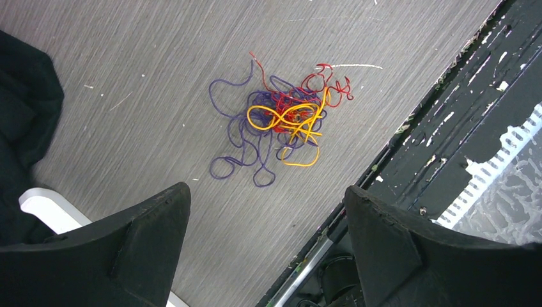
| end effector lateral offset to the black cloth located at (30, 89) | left 26.5 cm |
| forward distance from fingertips along the gripper's pointing direction to the black cloth | 17.0 cm |
